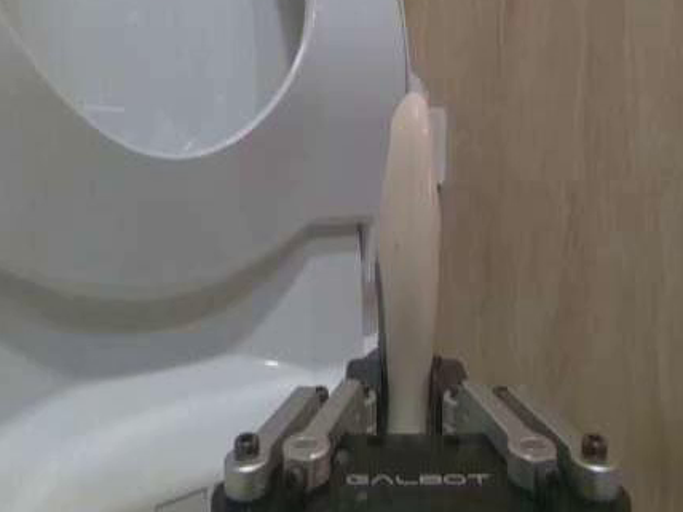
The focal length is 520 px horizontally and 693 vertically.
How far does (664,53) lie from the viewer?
51.9 centimetres

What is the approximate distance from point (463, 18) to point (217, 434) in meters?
0.61

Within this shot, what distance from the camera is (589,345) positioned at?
0.60 metres

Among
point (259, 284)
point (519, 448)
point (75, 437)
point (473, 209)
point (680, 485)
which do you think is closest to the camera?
point (519, 448)

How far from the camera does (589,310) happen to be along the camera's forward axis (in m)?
0.60

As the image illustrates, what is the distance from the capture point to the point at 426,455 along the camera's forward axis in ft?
0.41

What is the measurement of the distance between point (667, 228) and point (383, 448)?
1.711ft

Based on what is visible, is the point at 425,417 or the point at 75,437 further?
the point at 75,437

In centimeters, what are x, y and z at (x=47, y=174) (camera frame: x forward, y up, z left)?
(27.5, 3.2, 15.0)

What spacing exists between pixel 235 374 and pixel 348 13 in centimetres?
21.2

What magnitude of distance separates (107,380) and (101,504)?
58mm

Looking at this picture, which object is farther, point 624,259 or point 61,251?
point 624,259

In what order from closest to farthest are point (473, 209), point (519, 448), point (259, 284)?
point (519, 448), point (259, 284), point (473, 209)

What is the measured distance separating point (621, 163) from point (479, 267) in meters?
0.23

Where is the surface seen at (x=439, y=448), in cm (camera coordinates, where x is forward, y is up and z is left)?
(12.8, -3.6, -2.4)

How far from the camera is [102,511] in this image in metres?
0.27

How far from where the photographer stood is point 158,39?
384mm

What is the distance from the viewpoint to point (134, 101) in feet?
1.22

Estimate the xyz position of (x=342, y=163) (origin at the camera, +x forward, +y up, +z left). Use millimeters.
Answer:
(380, 51, 0)

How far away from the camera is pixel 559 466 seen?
11.7cm

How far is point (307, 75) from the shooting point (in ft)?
1.19

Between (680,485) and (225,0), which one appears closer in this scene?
(225,0)

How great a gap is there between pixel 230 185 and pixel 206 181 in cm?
1.6
